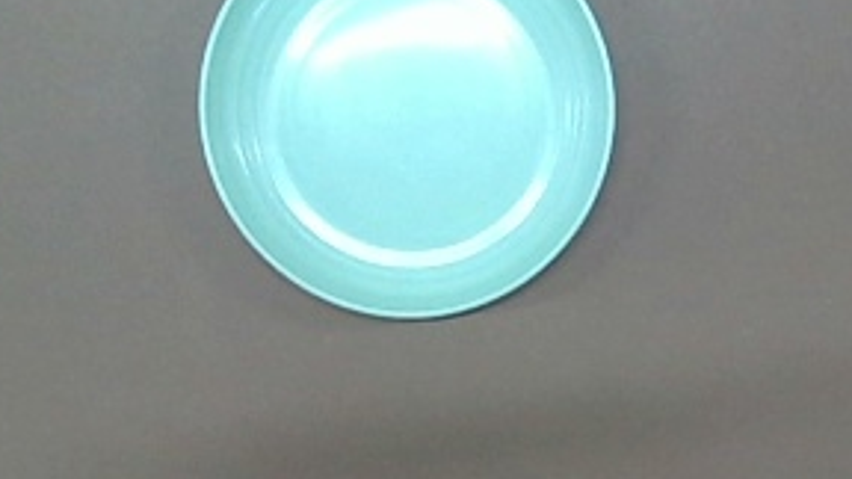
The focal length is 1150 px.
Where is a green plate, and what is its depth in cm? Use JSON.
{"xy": [406, 84], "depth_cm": 56.0}
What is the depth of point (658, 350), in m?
0.591
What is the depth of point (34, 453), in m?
0.595
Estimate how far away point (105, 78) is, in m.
0.562
